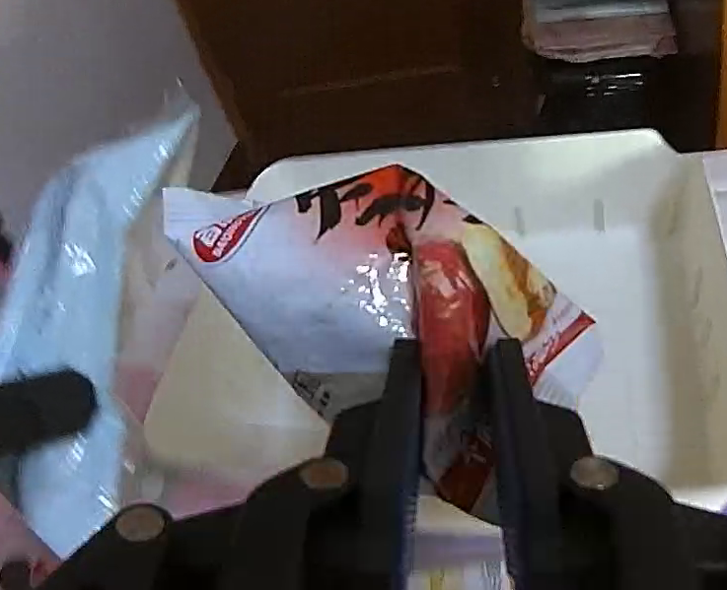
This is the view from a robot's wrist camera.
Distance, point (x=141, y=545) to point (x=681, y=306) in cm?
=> distance from point (x=141, y=545) to point (x=681, y=306) is roughly 37.5 centimeters
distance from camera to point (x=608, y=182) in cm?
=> The camera is separated from point (x=608, y=182) by 39.1 centimeters.
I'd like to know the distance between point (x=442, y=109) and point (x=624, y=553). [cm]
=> The 3D distance between point (x=442, y=109) and point (x=624, y=553) comes to 166.1 centimeters.
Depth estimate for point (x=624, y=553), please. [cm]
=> In camera coordinates, point (x=624, y=553) has a depth of 6.4 centimeters.
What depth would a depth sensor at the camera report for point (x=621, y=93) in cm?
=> Relative to the camera, point (x=621, y=93) sits at a depth of 103.6 centimeters.
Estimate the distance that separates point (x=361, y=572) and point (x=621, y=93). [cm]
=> Measured in 3D, the distance from point (x=361, y=572) to point (x=621, y=93) is 116.2 centimeters.
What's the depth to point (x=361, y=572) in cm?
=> The distance from the camera to point (x=361, y=572) is 7.3 centimeters.
